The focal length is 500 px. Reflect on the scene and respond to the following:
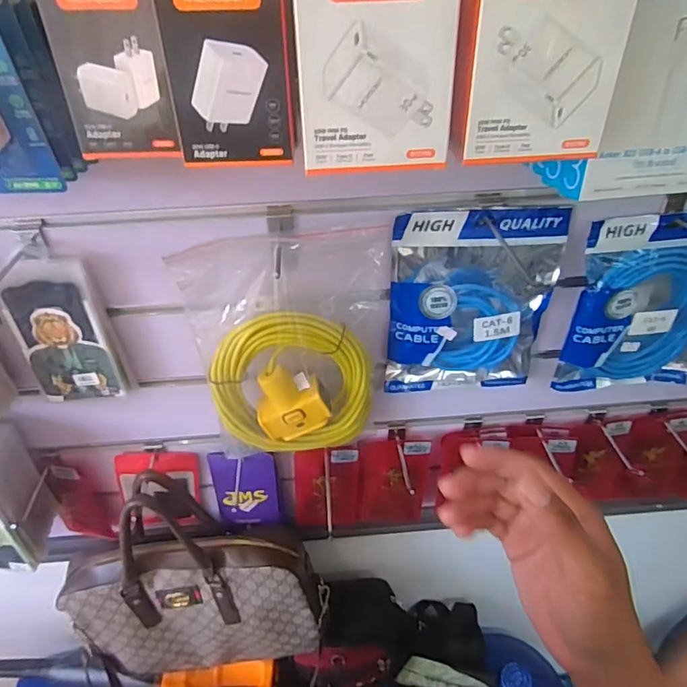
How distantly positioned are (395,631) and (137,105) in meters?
0.935

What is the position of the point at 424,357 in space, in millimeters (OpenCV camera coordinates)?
(93, 17, 574)

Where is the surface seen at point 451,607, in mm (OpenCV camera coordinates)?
(222, 542, 1030)

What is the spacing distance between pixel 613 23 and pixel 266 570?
0.678m

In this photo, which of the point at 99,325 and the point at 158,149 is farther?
the point at 99,325

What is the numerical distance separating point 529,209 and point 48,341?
0.496 meters

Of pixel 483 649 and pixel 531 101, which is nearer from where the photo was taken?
pixel 531 101

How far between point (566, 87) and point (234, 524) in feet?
2.180

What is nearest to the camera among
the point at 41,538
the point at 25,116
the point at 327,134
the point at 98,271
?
the point at 327,134

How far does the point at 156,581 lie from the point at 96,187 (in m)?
0.529

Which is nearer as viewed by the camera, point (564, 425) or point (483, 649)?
point (564, 425)

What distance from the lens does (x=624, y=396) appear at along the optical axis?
667 millimetres

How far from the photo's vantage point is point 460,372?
0.607m

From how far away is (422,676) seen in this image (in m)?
0.985

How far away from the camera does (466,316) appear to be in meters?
0.587

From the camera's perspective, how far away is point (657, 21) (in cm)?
29.2

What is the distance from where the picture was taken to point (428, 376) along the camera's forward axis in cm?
60.6

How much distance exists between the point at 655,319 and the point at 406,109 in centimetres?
43.0

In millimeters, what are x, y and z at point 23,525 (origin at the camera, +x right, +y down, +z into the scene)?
(-378, 216, 595)

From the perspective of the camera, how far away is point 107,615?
2.344 feet

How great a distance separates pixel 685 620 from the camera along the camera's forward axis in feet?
3.479

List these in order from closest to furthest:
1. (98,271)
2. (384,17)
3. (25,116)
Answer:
(384,17) < (25,116) < (98,271)

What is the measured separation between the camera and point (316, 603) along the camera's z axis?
75.8 cm
